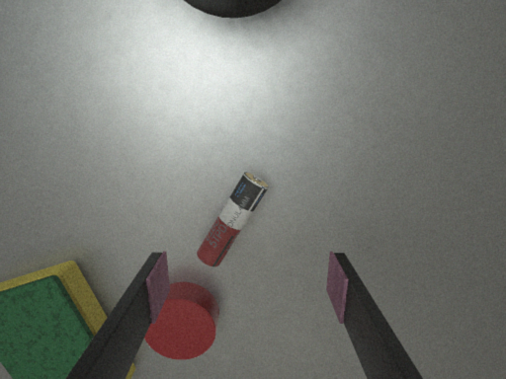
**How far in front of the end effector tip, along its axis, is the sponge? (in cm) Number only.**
5.0

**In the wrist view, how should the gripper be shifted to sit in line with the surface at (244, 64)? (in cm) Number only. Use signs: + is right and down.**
(-0.3, -9.1)

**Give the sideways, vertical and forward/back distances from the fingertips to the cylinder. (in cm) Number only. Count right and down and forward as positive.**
(-4.5, +7.7, +5.4)

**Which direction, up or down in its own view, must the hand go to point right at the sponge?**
down

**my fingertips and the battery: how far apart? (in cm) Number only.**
5.9

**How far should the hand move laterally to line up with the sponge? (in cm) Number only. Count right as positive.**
-13.6

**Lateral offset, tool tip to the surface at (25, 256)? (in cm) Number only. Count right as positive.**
-16.3

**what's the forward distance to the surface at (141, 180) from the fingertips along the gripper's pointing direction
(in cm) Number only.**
7.7

